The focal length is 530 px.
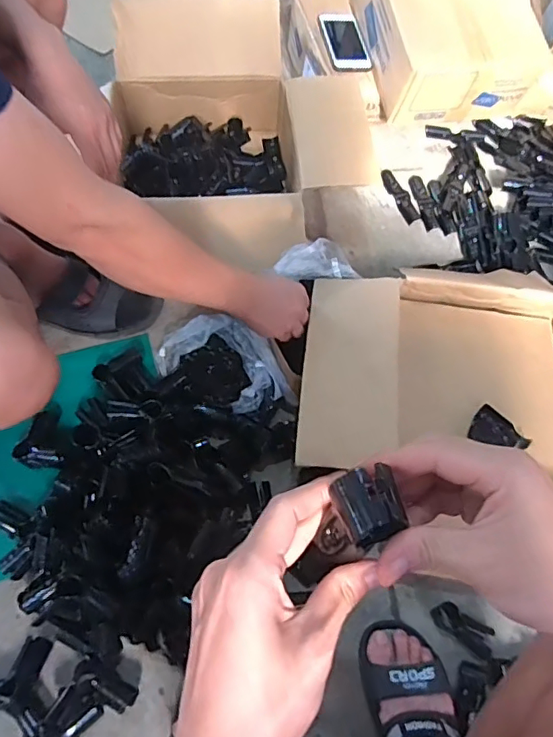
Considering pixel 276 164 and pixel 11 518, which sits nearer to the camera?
pixel 11 518

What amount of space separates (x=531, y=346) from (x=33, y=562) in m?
0.771

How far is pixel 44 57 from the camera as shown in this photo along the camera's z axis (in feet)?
1.921

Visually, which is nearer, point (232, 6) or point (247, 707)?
point (247, 707)

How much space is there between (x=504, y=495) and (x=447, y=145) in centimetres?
101.5

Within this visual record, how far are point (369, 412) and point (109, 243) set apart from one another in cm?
40.6

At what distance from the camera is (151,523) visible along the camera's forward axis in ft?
2.159

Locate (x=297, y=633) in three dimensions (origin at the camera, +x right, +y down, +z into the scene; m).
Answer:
(0.011, 0.132, 0.272)

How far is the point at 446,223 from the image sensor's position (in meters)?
1.020

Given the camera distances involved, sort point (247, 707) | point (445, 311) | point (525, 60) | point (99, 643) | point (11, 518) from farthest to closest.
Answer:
point (525, 60)
point (445, 311)
point (11, 518)
point (99, 643)
point (247, 707)

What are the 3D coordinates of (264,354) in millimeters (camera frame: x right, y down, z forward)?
(-18, -23, 833)

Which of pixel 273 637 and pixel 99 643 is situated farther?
pixel 99 643

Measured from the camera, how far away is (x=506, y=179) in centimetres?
104.1

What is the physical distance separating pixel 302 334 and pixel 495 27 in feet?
2.173

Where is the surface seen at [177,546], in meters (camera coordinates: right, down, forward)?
(-0.124, 0.222, 0.675)

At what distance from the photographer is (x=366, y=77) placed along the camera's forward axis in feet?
3.348

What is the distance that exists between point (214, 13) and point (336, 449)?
2.635 ft

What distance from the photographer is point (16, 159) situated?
458 millimetres

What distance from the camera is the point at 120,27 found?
3.036 feet

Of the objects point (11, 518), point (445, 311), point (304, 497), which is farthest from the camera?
point (445, 311)

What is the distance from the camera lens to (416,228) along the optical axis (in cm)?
102.9

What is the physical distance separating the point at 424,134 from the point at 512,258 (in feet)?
1.178

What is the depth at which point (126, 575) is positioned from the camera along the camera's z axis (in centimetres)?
65.6
